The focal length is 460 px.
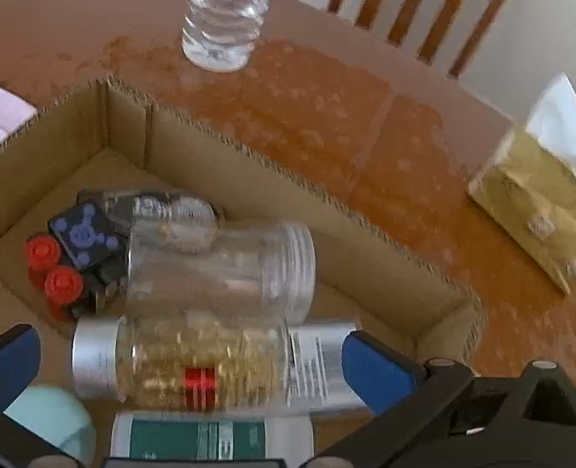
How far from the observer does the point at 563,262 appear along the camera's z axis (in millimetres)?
342

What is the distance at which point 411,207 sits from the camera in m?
0.357

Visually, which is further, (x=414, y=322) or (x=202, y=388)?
(x=414, y=322)

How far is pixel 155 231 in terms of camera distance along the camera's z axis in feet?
0.716

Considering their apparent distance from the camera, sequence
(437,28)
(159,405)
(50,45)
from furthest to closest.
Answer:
(437,28), (50,45), (159,405)

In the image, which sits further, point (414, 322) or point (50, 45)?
point (50, 45)

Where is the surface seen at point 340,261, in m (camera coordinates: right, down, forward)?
(0.030, 0.015, 0.264)

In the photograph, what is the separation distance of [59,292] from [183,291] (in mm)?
61

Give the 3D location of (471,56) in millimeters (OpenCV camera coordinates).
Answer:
(440, -396, 972)

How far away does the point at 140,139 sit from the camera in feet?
0.873

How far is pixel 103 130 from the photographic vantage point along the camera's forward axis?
27.3 cm

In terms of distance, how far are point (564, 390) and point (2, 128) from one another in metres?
0.344

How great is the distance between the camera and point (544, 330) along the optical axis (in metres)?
0.335

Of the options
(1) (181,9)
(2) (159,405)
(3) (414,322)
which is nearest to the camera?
(2) (159,405)

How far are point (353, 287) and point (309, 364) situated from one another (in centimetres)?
5.7

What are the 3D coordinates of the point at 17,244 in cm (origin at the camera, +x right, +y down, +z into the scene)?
(-15.3, 0.7, 23.6)

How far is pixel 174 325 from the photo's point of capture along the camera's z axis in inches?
8.01

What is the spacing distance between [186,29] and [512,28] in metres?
0.906

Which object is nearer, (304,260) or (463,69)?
(304,260)

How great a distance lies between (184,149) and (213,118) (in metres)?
0.098

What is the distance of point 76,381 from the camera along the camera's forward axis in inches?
6.97

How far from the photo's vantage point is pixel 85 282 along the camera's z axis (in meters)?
0.214

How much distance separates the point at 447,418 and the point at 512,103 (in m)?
1.208
